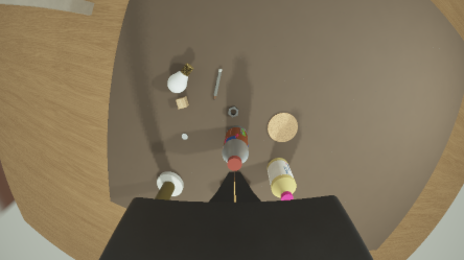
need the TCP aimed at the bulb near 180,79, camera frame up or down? up
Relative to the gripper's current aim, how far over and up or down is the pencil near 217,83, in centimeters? left 4.1, up 2.0
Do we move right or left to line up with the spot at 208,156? left
